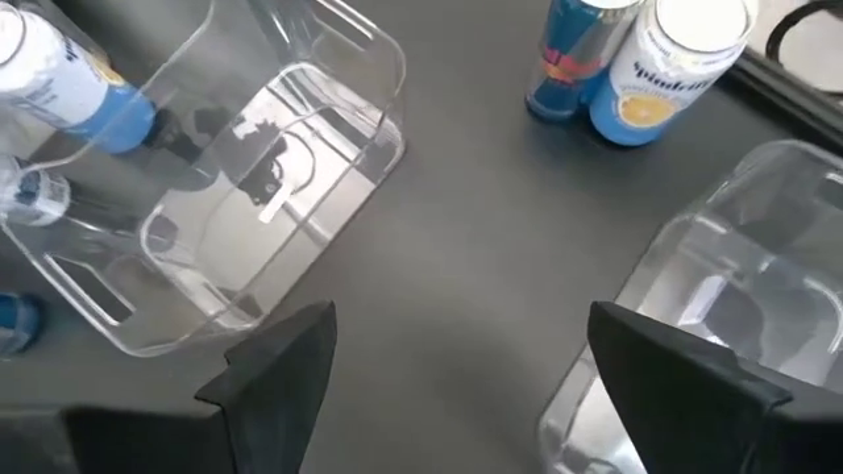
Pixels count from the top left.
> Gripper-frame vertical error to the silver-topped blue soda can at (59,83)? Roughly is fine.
0.05 m up
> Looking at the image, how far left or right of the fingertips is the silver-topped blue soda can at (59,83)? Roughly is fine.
0.28 m to the left
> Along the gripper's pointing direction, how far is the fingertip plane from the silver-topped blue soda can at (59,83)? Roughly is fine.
0.23 m
